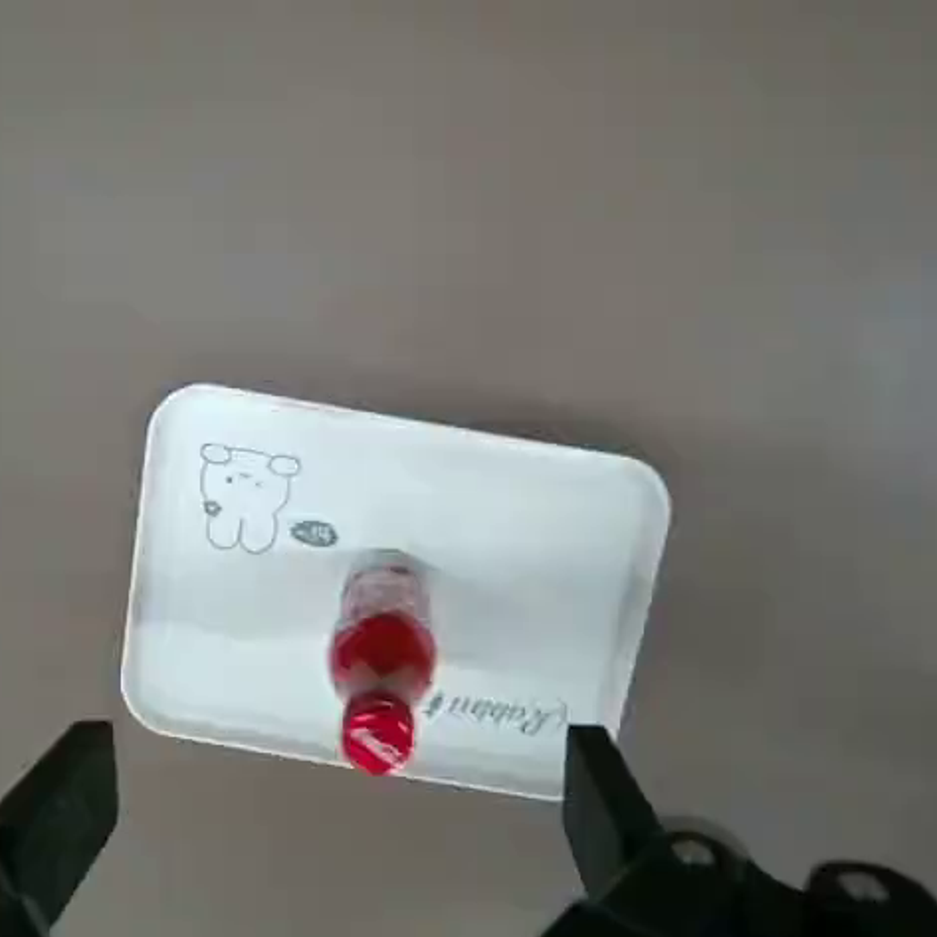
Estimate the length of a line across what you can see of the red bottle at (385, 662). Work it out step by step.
True span: about 4.6 cm
Edges: (331, 662), (434, 662)
Apparent span = 434 - 331 = 103 px
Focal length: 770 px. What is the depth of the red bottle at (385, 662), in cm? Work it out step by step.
Distance from the camera = focal length * true span / apparent span = 770 * 4.6 / 103 = 34.4 cm
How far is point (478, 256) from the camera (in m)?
0.435
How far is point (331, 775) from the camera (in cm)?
49.2
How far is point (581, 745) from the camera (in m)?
0.130
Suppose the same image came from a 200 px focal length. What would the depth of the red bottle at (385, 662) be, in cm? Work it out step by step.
Distance from the camera = focal length * true span / apparent span = 200 * 4.6 / 103 = 8.9 cm
